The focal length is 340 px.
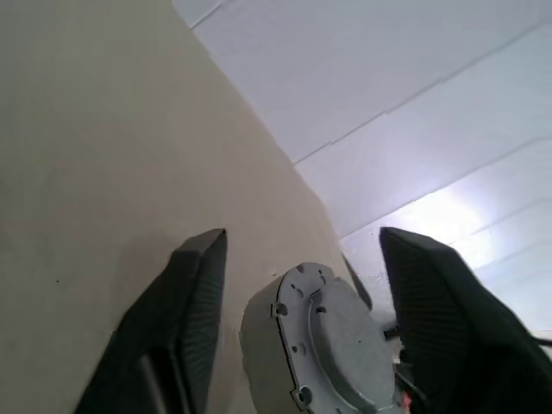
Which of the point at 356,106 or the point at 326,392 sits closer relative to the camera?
the point at 326,392

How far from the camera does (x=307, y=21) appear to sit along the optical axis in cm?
53.6

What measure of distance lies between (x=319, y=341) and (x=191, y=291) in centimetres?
9.6

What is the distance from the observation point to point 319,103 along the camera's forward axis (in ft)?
2.147

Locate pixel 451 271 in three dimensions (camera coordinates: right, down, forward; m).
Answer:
(0.037, 0.013, 0.071)

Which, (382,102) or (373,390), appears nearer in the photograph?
(373,390)

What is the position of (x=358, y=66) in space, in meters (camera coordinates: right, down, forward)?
(0.149, -0.256, 0.613)

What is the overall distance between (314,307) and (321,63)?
53.2cm

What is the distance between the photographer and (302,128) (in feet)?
2.259

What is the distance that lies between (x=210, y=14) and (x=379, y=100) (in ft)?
1.172

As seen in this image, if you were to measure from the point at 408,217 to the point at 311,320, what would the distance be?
0.869 metres

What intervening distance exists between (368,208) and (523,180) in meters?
0.439

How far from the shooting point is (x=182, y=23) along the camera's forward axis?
477 mm

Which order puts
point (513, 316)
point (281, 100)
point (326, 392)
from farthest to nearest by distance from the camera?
point (281, 100), point (326, 392), point (513, 316)

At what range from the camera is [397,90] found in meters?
0.667

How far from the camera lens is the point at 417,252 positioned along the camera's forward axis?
80 mm

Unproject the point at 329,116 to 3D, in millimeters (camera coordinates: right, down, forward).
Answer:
(106, -183, 681)

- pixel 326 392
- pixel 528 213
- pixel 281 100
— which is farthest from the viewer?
pixel 528 213

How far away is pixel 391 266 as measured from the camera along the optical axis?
0.100 m

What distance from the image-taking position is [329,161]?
30.19 inches

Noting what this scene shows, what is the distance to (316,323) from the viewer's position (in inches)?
5.96

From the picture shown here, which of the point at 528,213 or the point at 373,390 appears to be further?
the point at 528,213

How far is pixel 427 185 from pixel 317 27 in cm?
52.1
